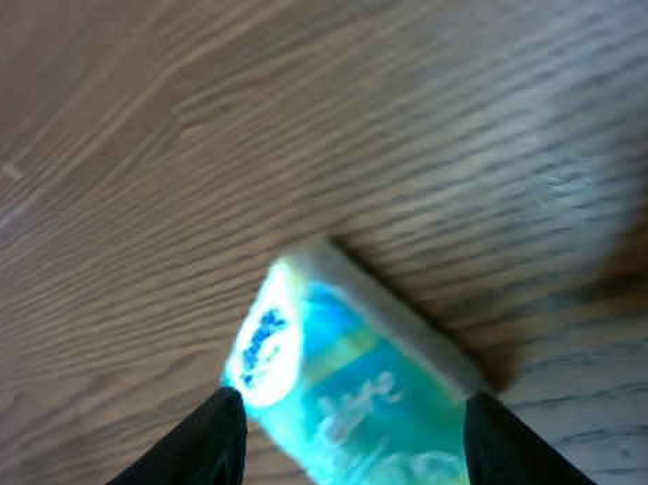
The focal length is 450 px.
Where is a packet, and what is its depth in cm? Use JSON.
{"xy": [341, 382], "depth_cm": 11.1}
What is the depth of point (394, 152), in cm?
12.8
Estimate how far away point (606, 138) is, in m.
0.102
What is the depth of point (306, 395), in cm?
11.5
